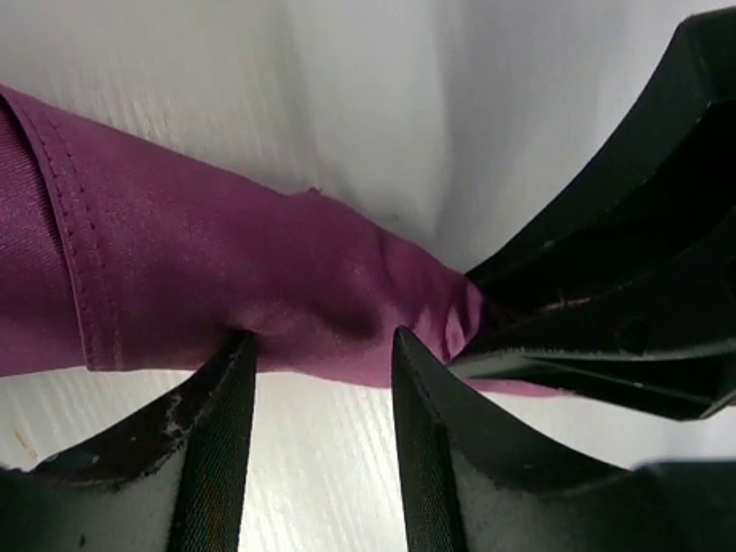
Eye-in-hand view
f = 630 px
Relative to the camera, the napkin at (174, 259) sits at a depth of 0.129m.
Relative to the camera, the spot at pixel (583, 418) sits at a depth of 0.305m.
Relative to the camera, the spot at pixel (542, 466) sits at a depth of 0.075m.
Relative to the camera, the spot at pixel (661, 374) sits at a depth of 0.171m.
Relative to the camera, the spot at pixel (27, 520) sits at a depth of 0.042m.
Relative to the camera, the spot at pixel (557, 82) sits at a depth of 0.231m.
